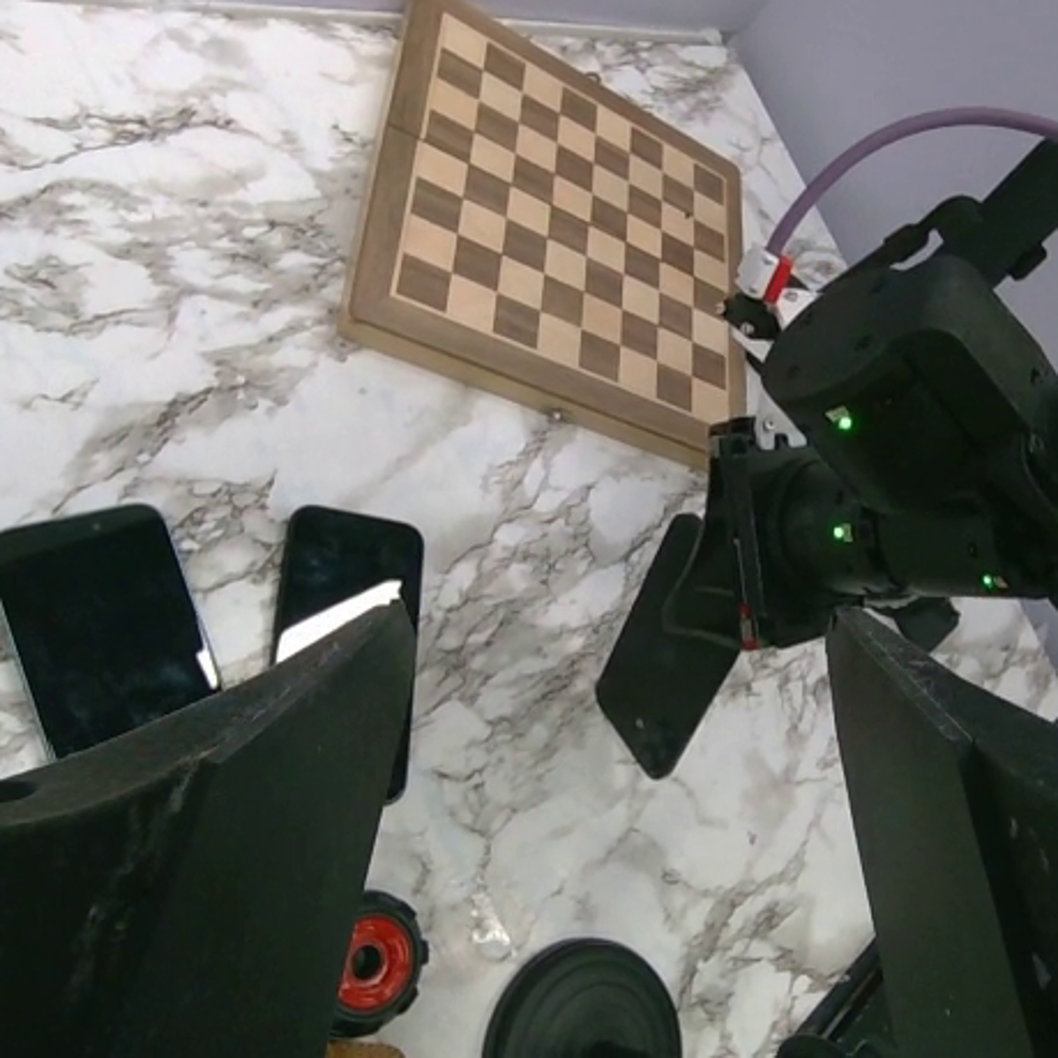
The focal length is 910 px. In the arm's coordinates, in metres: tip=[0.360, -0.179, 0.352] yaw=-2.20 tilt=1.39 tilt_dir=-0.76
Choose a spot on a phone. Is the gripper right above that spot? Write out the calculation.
Phone: at (109, 641)
Where the gripper would land: (192, 840)
Gap right in the image: about -0.053 m
Gap up in the image: about 0.076 m
Image right, in the arm's axes = (cos(yaw), sin(yaw)) = (cos(-2.20), sin(-2.20)) = (-0.589, -0.808)
Image up, in the arm's axes = (-sin(yaw), cos(yaw)) = (0.808, -0.589)
Move = gap right * image right + gap up * image up = -0.053 * (-0.589, -0.808) + 0.076 * (0.808, -0.589) = (0.093, -0.002) m
Target = tip + move = (0.360, -0.179) + (0.093, -0.002) = (0.453, -0.181) m
Distance to move = sqrt(0.093^2 + (-0.002)^2) = 0.093 m
Lined up (within 0.02 m)? 0.093 >= 0.02, so no
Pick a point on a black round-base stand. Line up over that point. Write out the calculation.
Black round-base stand: at (586, 999)
Where the gripper would land: (192, 840)
Gap right in the image: about 0.196 m
Gap up in the image: about -0.062 m
Image right, in the arm's axes = (cos(yaw), sin(yaw)) = (cos(-2.20), sin(-2.20)) = (-0.589, -0.808)
Image up, in the arm's axes = (-sin(yaw), cos(yaw)) = (0.808, -0.589)
Move = gap right * image right + gap up * image up = 0.196 * (-0.589, -0.808) + (-0.062) * (0.808, -0.589) = (-0.166, -0.122) m
Target = tip + move = (0.360, -0.179) + (-0.166, -0.122) = (0.194, -0.301) m
Distance to move = sqrt((-0.166)^2 + (-0.122)^2) = 0.206 m
Lined up before moving (within 0.02 m)? 0.206 >= 0.02, so no
